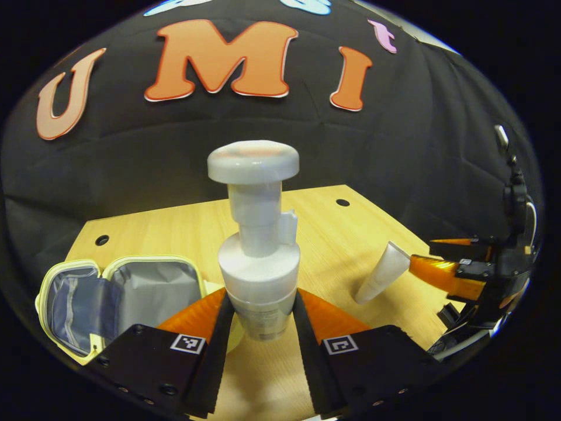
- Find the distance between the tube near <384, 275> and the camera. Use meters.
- 0.277 meters
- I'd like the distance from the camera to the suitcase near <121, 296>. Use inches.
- 9.8 inches
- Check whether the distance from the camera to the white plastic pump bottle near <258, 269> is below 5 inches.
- yes
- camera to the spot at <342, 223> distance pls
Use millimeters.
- 607 millimeters
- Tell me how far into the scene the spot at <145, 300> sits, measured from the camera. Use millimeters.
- 273 millimeters
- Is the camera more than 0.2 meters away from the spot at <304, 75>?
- yes
